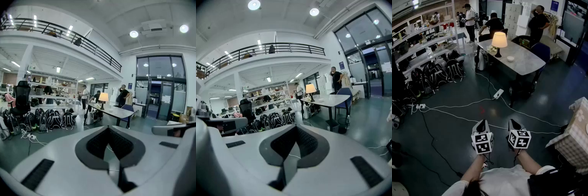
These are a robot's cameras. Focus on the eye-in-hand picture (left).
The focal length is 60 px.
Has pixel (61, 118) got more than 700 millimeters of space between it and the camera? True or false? True
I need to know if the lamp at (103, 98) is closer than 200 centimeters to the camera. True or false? True
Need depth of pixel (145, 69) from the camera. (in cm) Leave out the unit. 306.0
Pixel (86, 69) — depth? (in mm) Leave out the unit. 3855
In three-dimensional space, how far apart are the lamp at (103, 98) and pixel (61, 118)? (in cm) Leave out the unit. 142.6
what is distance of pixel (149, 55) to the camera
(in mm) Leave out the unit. 2610
